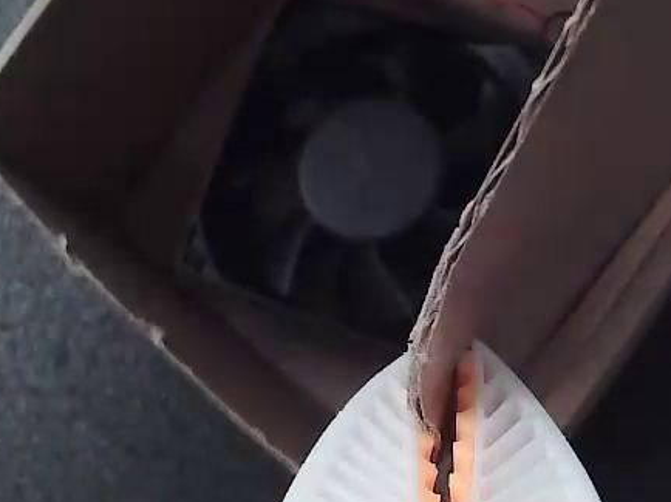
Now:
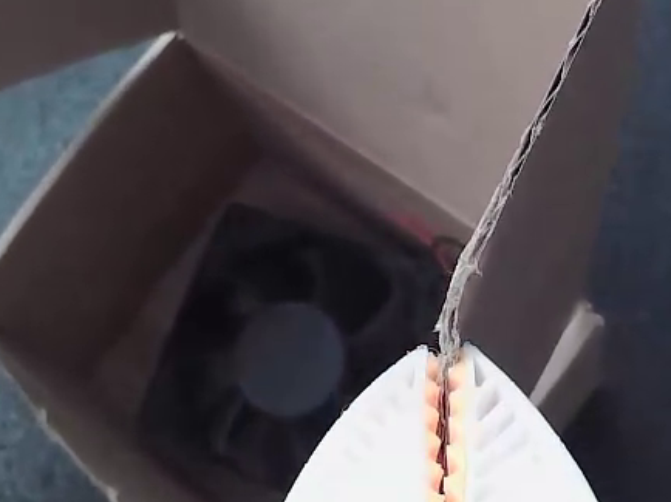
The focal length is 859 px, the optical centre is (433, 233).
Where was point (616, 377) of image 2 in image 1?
out of view
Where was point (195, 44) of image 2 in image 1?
out of view
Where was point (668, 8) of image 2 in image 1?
out of view
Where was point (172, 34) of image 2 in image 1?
out of view
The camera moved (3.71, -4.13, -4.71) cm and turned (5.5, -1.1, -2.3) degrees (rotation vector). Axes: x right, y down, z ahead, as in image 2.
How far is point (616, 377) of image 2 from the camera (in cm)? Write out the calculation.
In image 1: out of view, so can't triangulate
Depth ≈ 29.5 cm
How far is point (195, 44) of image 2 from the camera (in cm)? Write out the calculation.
In image 1: out of view, so can't triangulate
Depth ≈ 28.2 cm
